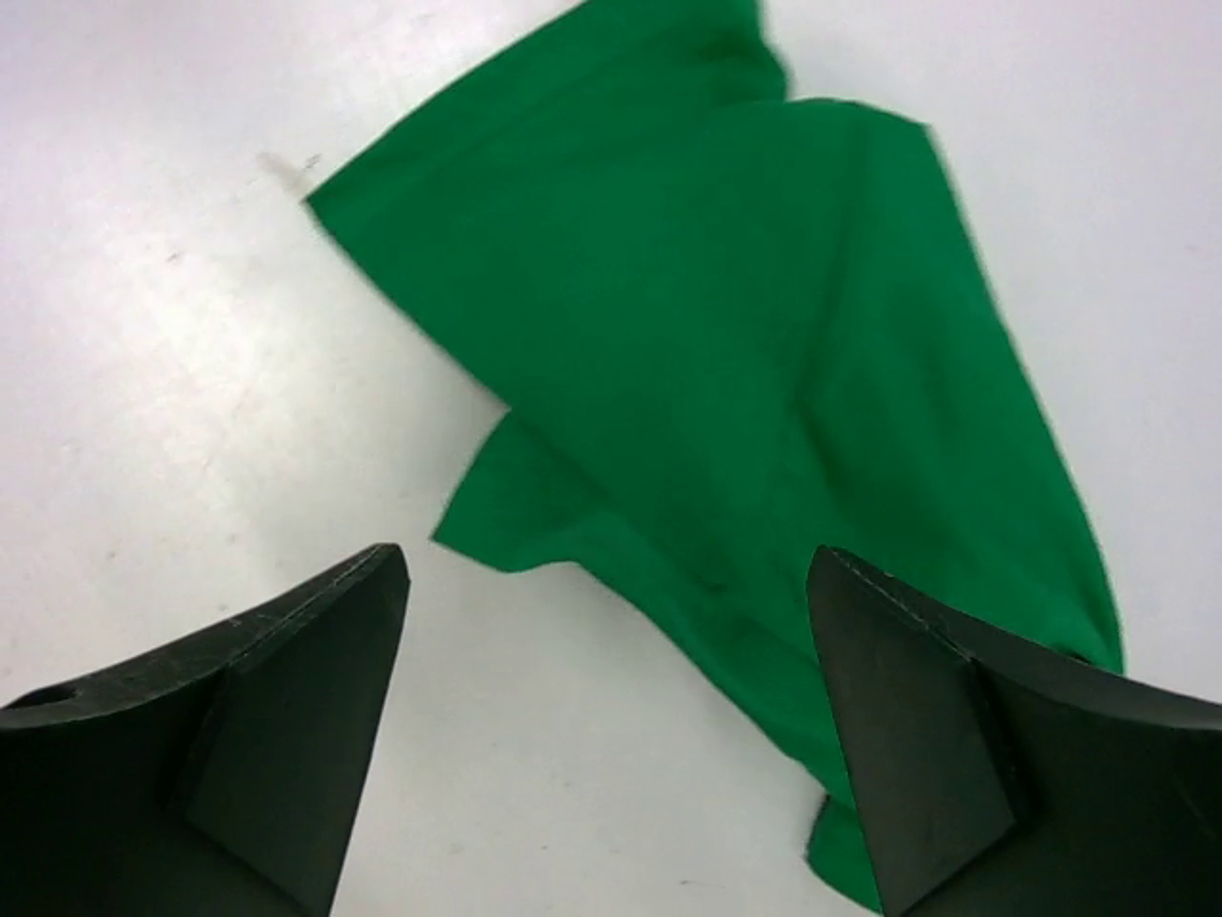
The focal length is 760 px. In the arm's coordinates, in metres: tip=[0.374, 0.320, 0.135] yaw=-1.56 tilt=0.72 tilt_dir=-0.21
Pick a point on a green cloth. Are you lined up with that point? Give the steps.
Green cloth: pixel (715, 287)
Where the gripper would land if lowered straight down: (552, 474)
Error right in the image ≈ 0.051 m
Error up in the image ≈ 0.059 m
Image right, in the arm's axes = (cos(yaw), sin(yaw)) = (cos(-1.56), sin(-1.56)) = (0.011, -1.000)
Image up, in the arm's axes = (-sin(yaw), cos(yaw)) = (1.000, 0.011)
Move = error right × image right + error up × image up = 0.051 × (0.011, -1.000) + 0.059 × (1.000, 0.011) = (0.060, -0.050) m
Goal = tip + move = (0.374, 0.320) + (0.060, -0.050) = (0.434, 0.270) m
Length of the move = √(0.060² + (-0.050)²) = 0.078 m
Lined up (within 0.02 m)? 0.078 ≥ 0.02, so no
